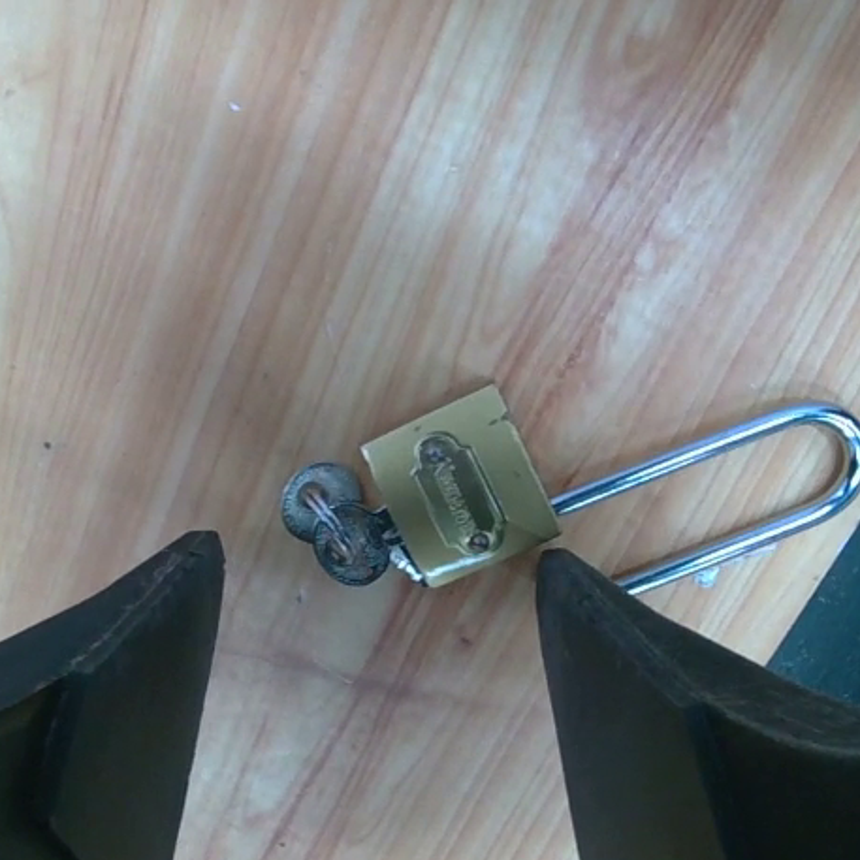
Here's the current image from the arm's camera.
Figure out whether the small brass padlock at pixel column 469, row 512 lies left or right of the hand.
(a) left (b) right
b
